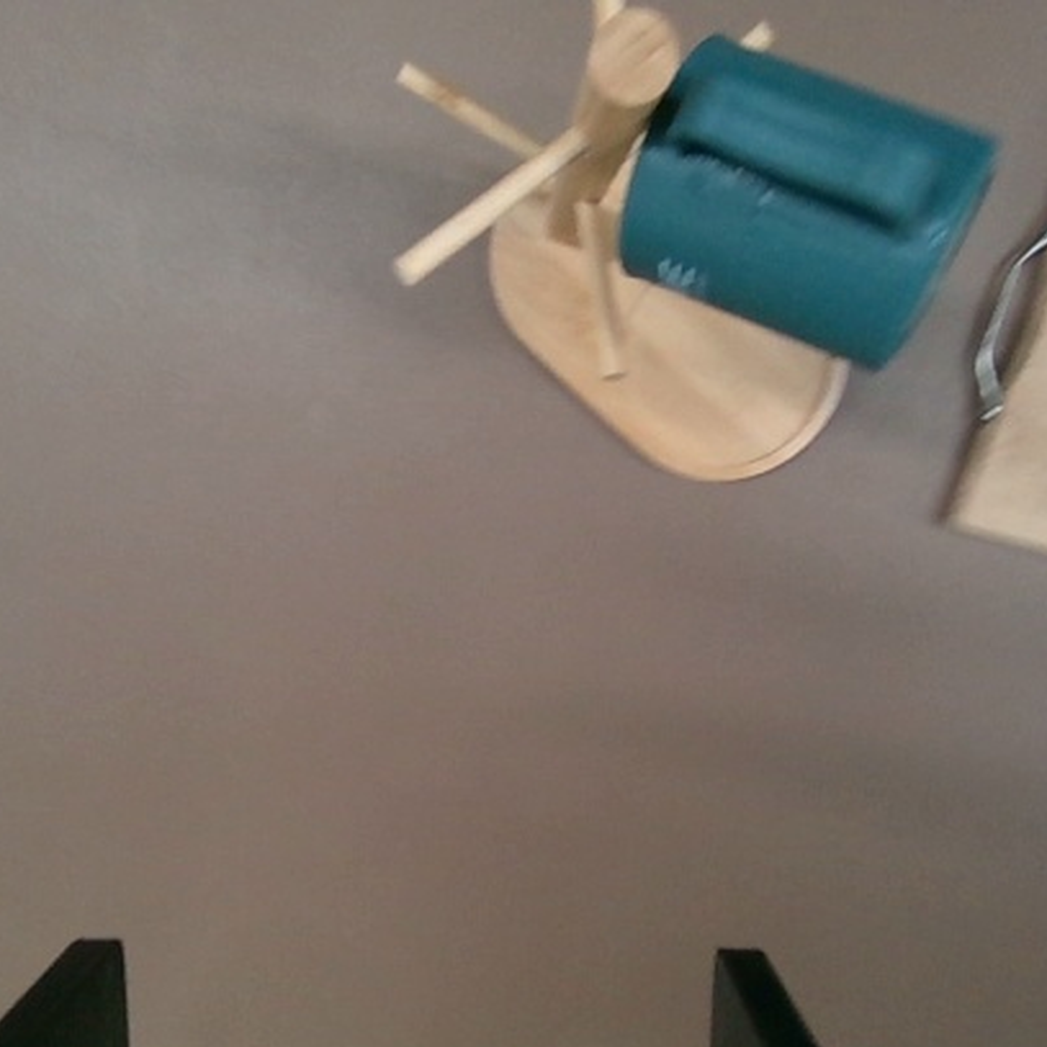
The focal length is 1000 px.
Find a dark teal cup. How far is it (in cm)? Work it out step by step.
Position in the image: (803, 204)
Endpoints: (646, 141), (948, 259)
Apparent size = √((948 − 646)² + (259 − 141)²) = 324 px
Real size ≈ 9.8 cm
Depth = focal length × real size ÷ apparent size = 1000 × 9.8 ÷ 324 = 30.2 cm
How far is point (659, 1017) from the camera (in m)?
0.672
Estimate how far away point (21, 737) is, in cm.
63.0
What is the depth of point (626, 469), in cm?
58.6
